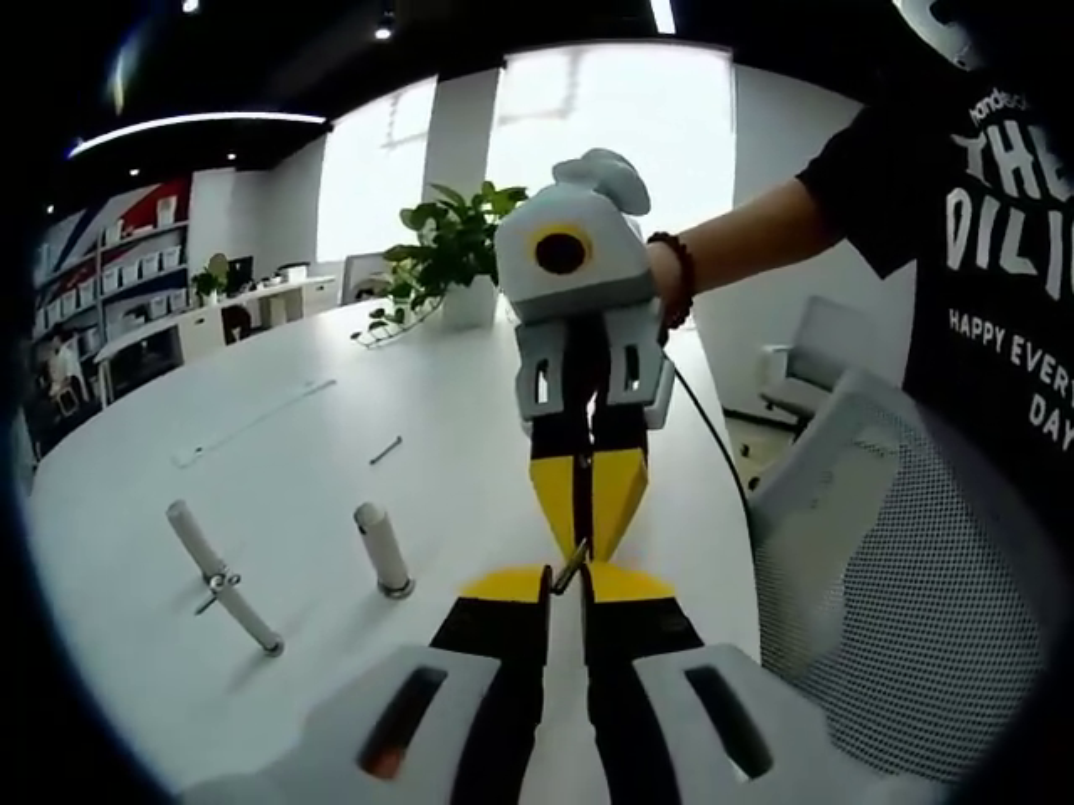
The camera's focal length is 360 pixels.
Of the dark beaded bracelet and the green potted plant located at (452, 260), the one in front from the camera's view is the dark beaded bracelet.
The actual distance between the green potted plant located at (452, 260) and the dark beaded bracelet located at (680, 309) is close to 623 millimetres.
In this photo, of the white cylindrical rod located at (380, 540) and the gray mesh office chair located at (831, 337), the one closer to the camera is the white cylindrical rod.
